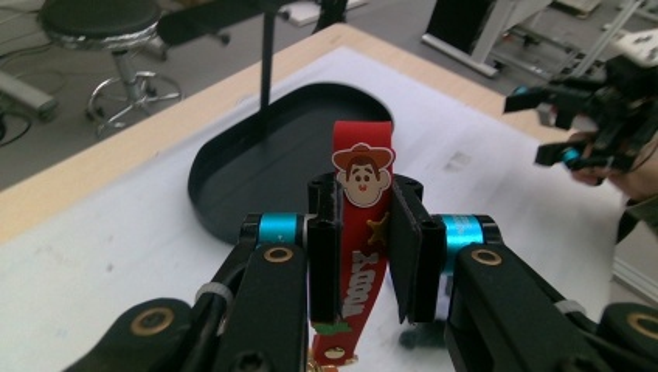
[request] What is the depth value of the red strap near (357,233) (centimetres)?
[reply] approx. 9 cm
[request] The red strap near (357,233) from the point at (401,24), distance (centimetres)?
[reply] approx. 248 cm
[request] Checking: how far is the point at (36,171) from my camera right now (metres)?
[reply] approx. 1.13 m
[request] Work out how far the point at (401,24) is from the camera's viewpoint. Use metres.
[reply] approx. 2.26 m
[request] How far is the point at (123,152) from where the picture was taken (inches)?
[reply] approx. 16 in
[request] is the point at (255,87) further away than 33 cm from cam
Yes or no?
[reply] yes
